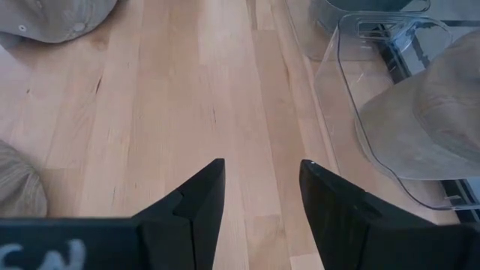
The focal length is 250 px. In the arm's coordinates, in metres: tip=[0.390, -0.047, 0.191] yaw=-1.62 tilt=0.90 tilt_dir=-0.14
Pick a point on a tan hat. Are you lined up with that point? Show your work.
Tan hat: pixel (421, 118)
Going straight down, the gripper lands at: (227, 238)
Error right in the picture ≈ 0.225 m
Error up in the picture ≈ 0.126 m
Picture right, in the arm's axes = (cos(yaw), sin(yaw)) = (cos(-1.62), sin(-1.62)) = (-0.049, -0.999)
Picture up, in the arm's axes = (-sin(yaw), cos(yaw)) = (0.999, -0.049)
Move = error right × picture right + error up × picture up = 0.225 × (-0.049, -0.999) + 0.126 × (0.999, -0.049) = (0.115, -0.231) m
Target = tip + move = (0.390, -0.047) + (0.115, -0.231) = (0.505, -0.278) m
Distance to move = √(0.115² + (-0.231)²) = 0.258 m
Lined up (within 0.02 m)? 0.258 ≥ 0.02, so no
